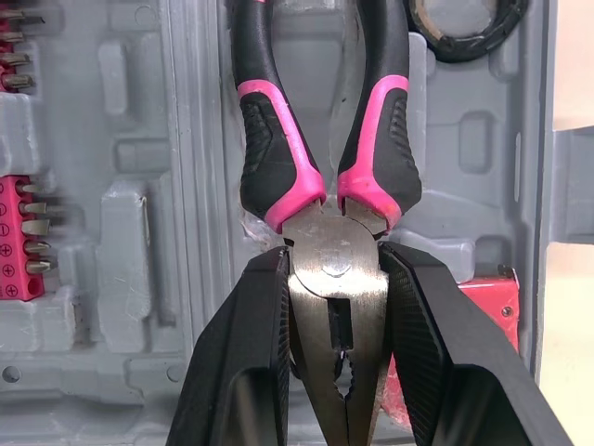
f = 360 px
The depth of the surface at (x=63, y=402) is 15.5 centimeters.
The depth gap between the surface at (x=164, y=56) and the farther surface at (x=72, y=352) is 2.7 centimeters.
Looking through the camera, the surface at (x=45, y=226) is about 14.4 centimeters away.
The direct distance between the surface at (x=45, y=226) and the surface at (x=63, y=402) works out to 7.6 centimeters.
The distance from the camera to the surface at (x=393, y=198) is 9.0 centimeters.
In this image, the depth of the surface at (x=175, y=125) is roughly 13.2 centimeters.
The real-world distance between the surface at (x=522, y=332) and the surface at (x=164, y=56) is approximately 17.2 centimeters.
